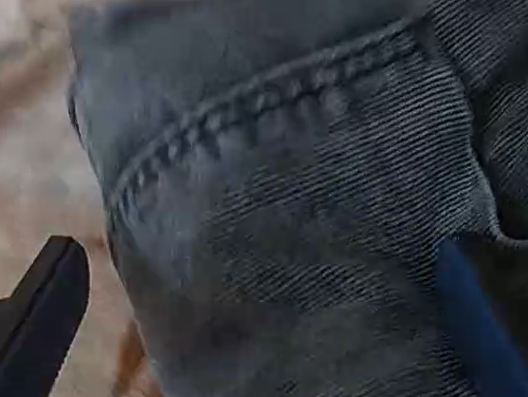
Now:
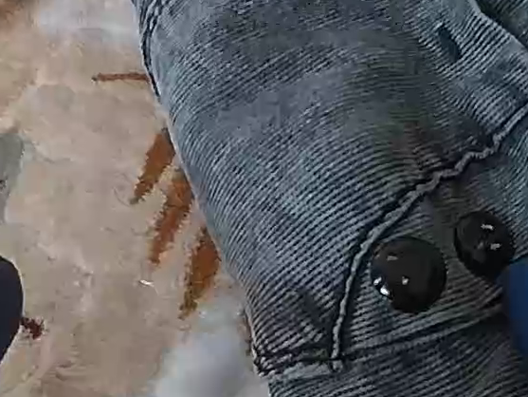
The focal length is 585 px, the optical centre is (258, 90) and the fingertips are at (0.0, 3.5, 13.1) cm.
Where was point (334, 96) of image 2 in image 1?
[343, 339]
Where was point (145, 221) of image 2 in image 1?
out of view
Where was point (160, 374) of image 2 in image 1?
out of view
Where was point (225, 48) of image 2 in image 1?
[210, 274]
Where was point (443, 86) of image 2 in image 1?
[472, 314]
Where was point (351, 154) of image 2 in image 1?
out of view
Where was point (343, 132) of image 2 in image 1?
[353, 383]
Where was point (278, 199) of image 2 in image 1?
out of view
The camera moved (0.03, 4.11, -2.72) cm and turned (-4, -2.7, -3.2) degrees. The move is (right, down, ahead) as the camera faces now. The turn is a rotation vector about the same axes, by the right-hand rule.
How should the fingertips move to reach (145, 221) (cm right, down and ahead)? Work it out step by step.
In image 1: out of view, so can't triangulate
Estimated depth ≈ 17.5 cm
Right of the camera ≈ -3.5 cm
Down from the camera ≈ 4.1 cm
From the fingertips = (right, down, depth) − fingertips = (-3.5, 4.1, 17.5) − (0.0, 3.5, 13.1) = (-3.5, 0.6, 4.4) cm
Between the fingers? no
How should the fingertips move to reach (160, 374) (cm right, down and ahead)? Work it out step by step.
In image 1: out of view, so can't triangulate
Estimated depth ≈ 13.6 cm
Right of the camera ≈ -2.5 cm
Down from the camera ≈ 7.3 cm
From the fingertips = (right, down, depth) − fingertips = (-2.5, 7.3, 13.6) − (0.0, 3.5, 13.1) = (-2.5, 3.8, 0.5) cm
Between the fingers? no
